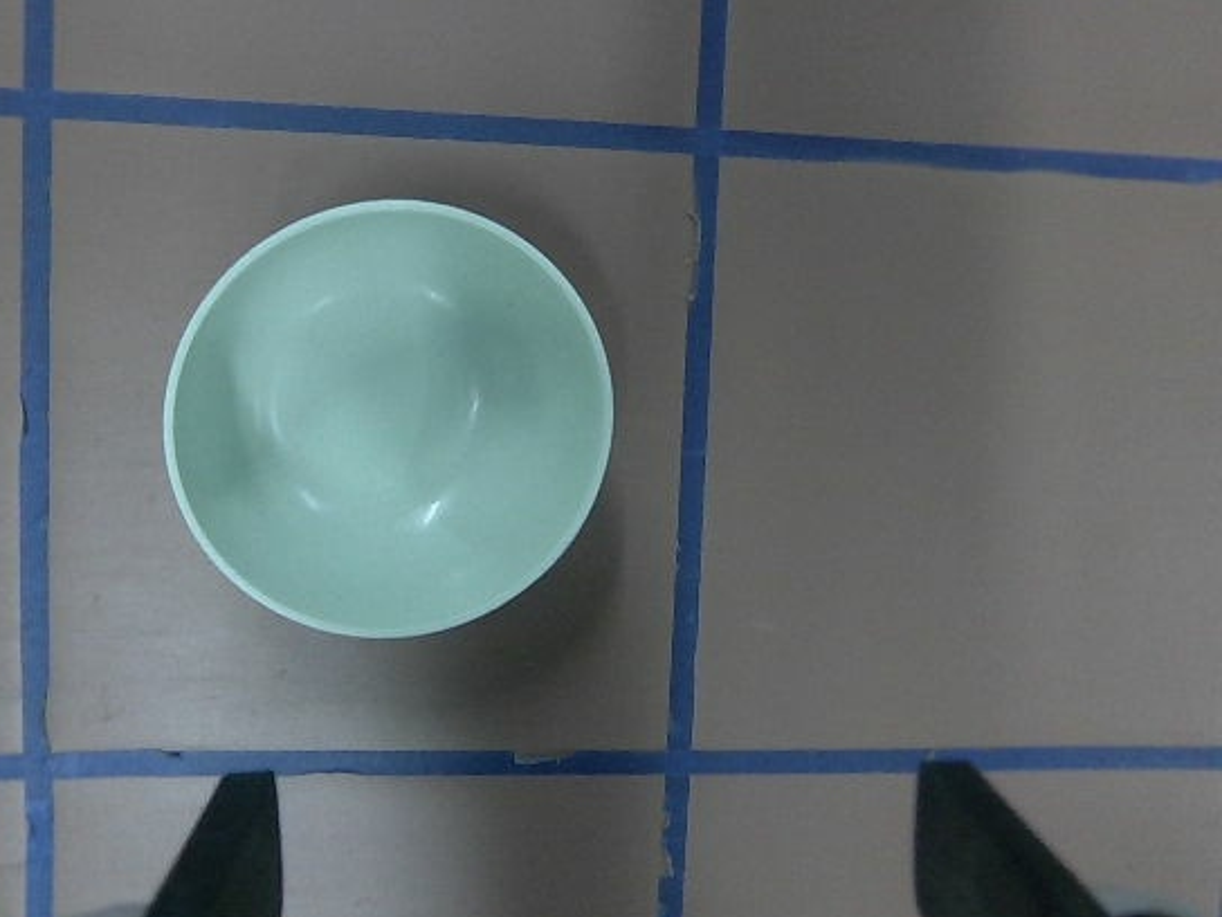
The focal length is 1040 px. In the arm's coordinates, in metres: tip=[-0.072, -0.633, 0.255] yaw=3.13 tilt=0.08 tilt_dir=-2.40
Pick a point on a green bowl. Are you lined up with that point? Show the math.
Green bowl: pixel (391, 394)
Going straight down, the gripper lands at: (513, 550)
Offset right in the picture ~ -0.044 m
Offset up in the picture ~ 0.053 m
Picture right, in the arm's axes = (cos(yaw), sin(yaw)) = (cos(3.13), sin(3.13)) = (-1.000, 0.012)
Picture up, in the arm's axes = (-sin(yaw), cos(yaw)) = (-0.012, -1.000)
Move = offset right * picture right + offset up * picture up = -0.044 * (-1.000, 0.012) + 0.053 * (-0.012, -1.000) = (0.043, -0.054) m
Goal = tip + move = (-0.072, -0.633) + (0.043, -0.054) = (-0.029, -0.687) m
Length of the move = sqrt(0.043**2 + (-0.054)**2) = 0.069 m
Lined up (within 0.02 m)? 0.069 >= 0.02, so no
